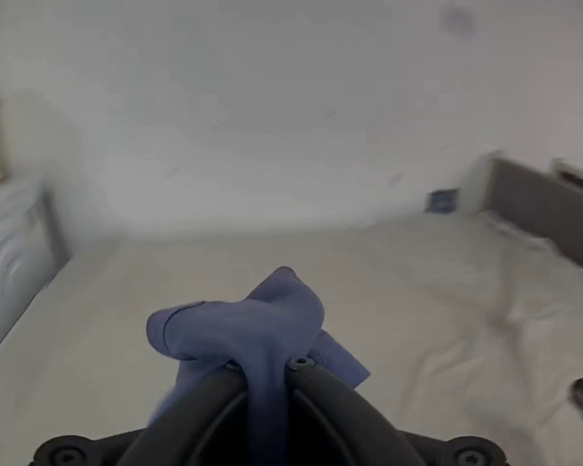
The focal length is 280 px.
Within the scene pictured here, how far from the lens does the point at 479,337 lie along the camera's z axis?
0.617 meters

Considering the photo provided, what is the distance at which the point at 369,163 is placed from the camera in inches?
46.33

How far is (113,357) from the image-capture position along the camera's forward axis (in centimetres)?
53.9

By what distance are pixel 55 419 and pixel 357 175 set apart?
4.268ft

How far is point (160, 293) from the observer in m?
0.792

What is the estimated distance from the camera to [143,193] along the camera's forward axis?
1.040m

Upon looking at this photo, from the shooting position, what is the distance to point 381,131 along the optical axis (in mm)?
1129

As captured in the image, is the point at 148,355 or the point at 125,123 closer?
the point at 148,355

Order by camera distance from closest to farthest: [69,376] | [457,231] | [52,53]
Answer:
[69,376]
[52,53]
[457,231]

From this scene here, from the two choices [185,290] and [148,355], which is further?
[185,290]

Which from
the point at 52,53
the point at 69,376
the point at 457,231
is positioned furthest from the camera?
the point at 457,231

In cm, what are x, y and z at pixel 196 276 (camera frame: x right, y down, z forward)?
(-31.4, 14.7, 89.4)

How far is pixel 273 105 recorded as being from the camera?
3.310ft

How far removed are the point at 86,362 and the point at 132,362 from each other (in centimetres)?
12.5

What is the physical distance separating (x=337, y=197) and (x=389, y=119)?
416 millimetres

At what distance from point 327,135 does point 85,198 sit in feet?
3.519

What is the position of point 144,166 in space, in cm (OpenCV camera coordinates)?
(-58.3, -26.6, 99.9)

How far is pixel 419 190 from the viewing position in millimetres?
1279

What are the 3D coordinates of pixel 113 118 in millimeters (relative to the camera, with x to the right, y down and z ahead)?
(-696, -451, 899)

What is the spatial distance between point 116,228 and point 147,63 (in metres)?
0.710

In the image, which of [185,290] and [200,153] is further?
[200,153]

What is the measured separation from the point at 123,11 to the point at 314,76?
0.822 metres

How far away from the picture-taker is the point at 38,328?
55.6 centimetres
